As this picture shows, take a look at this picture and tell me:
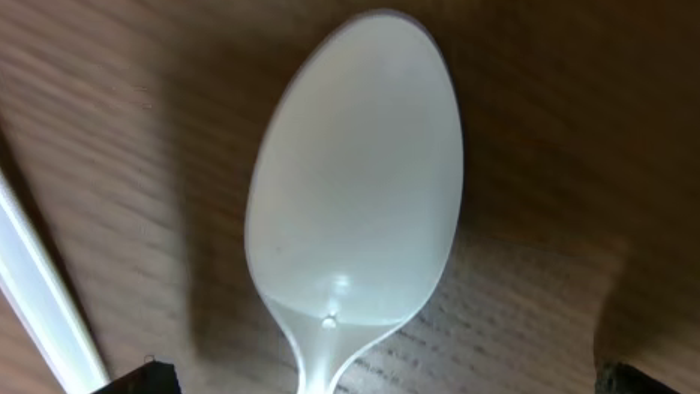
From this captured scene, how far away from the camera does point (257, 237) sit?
0.09 m

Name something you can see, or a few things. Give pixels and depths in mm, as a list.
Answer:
- white plastic spoon (355, 195): 89 mm

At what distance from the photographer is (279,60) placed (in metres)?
0.08

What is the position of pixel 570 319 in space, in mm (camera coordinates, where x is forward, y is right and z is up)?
(94, 44, -25)

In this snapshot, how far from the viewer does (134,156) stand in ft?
0.30

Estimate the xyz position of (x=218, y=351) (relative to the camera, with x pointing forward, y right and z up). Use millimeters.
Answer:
(105, -28, -33)

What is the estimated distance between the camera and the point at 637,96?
0.08 meters

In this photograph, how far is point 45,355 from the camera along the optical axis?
0.11 meters

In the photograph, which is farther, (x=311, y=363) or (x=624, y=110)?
(x=311, y=363)

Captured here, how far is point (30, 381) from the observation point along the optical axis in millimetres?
114

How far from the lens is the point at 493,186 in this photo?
0.283 feet

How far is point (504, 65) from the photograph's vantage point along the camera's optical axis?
79mm

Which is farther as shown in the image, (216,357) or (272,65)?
(216,357)

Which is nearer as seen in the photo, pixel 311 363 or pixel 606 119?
pixel 606 119

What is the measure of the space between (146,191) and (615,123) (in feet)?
0.28

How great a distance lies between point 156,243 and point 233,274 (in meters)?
0.02

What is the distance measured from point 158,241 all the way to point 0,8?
0.153ft

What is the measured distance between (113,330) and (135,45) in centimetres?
6.0
